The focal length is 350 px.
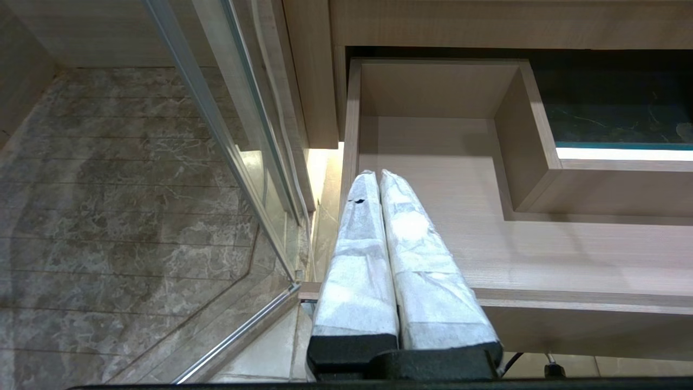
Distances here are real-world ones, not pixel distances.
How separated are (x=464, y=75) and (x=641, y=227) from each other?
1.146 feet

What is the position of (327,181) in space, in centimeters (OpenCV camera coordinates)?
(-5.2, -5.2, 88.1)

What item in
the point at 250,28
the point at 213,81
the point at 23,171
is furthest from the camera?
the point at 23,171

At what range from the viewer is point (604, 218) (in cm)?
53.6

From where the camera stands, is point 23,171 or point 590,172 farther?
point 23,171

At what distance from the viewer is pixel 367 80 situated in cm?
57.5

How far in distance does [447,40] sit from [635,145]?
439mm

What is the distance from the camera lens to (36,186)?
862 mm

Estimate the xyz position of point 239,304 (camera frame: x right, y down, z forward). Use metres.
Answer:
(-0.216, 0.202, 0.699)

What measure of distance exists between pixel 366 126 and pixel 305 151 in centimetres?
12.0

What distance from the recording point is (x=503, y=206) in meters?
0.55

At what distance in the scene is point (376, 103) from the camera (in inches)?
24.36

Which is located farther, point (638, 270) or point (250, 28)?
point (638, 270)

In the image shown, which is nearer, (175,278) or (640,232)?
(640,232)

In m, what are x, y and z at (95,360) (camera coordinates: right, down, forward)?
(-0.471, 0.292, 0.654)

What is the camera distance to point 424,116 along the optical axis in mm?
643

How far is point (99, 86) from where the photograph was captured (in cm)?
104.8

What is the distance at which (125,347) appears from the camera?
66.3 centimetres

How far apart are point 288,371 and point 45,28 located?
3.755 feet

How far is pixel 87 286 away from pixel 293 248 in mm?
433

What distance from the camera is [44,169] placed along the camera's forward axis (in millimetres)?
892

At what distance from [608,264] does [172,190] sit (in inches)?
34.35

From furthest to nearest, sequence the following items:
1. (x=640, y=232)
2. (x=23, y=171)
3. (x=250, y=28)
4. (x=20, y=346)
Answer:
(x=23, y=171)
(x=20, y=346)
(x=640, y=232)
(x=250, y=28)
